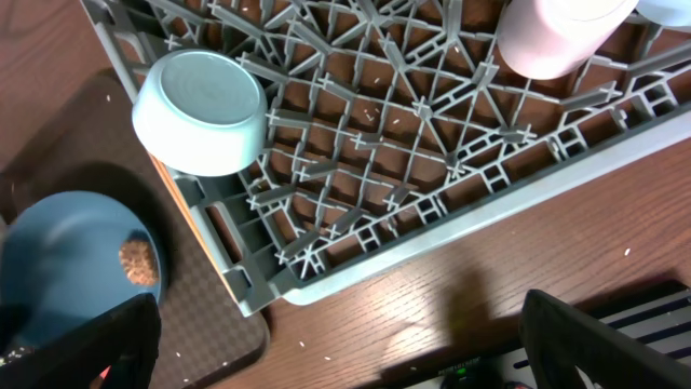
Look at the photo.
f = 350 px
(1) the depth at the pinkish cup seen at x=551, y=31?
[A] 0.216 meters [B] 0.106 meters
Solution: [A]
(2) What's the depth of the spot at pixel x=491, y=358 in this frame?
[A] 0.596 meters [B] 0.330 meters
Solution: [B]
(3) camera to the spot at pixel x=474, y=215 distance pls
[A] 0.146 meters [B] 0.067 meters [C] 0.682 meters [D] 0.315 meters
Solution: [D]
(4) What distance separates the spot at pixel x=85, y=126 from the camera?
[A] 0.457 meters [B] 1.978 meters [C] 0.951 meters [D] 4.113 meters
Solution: [A]
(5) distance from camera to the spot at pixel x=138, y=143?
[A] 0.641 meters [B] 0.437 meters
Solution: [B]
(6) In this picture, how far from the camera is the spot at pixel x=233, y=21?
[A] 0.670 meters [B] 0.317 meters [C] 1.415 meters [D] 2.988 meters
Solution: [B]
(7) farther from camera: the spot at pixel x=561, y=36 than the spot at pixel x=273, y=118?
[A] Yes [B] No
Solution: [B]
